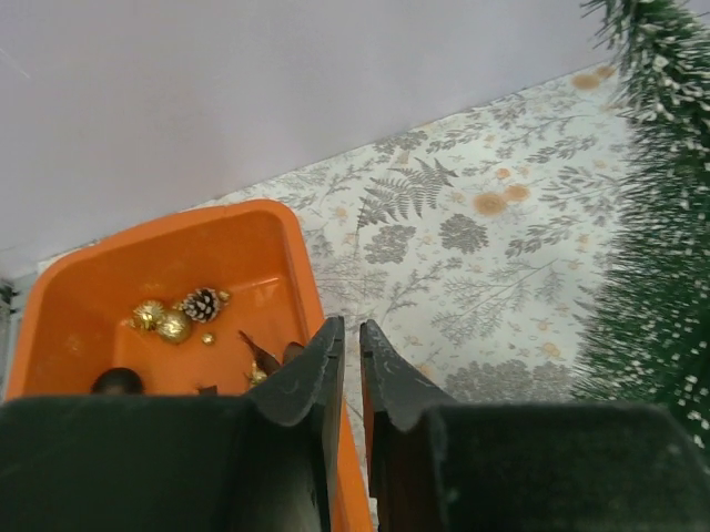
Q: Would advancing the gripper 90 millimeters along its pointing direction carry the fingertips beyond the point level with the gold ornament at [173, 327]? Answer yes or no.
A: no
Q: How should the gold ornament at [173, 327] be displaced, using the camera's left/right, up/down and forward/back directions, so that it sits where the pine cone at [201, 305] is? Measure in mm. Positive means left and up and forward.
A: -29, +24, +5
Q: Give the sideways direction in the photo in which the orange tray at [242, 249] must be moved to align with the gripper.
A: right
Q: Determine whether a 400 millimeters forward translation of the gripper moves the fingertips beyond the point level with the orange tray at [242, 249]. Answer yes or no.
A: yes
